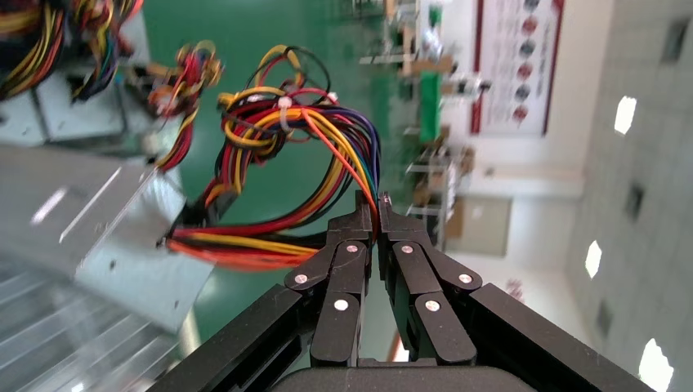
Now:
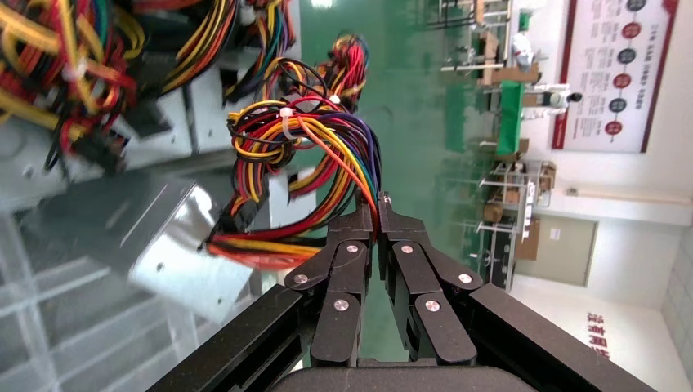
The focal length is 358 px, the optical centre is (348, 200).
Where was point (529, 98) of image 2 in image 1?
[447, 86]
